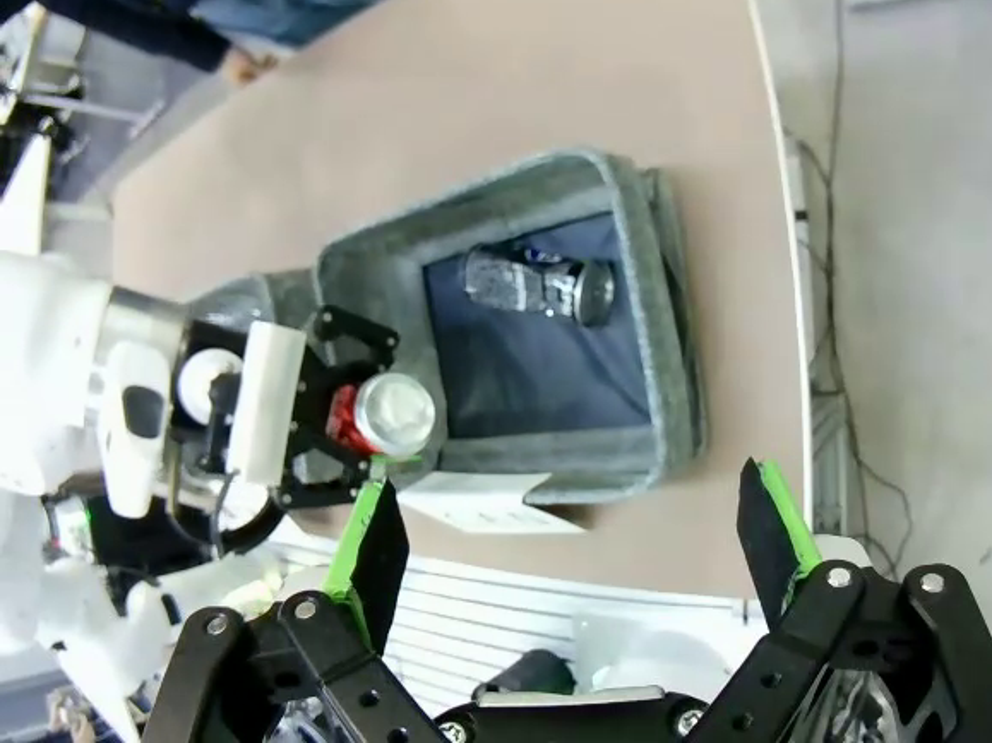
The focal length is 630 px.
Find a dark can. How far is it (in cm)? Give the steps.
Location: (519, 279)
Edge pixels: (465, 269), (612, 296)
Apparent size = sqrt((612 - 465)^2 + (296 - 269)^2) = 149 px
Real size: about 11.8 cm
Distance = focal length * real size / apparent size = 630 * 11.8 / 149 = 49.9 cm
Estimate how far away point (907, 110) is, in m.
1.056
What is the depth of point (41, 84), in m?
3.067
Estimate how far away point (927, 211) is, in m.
1.049
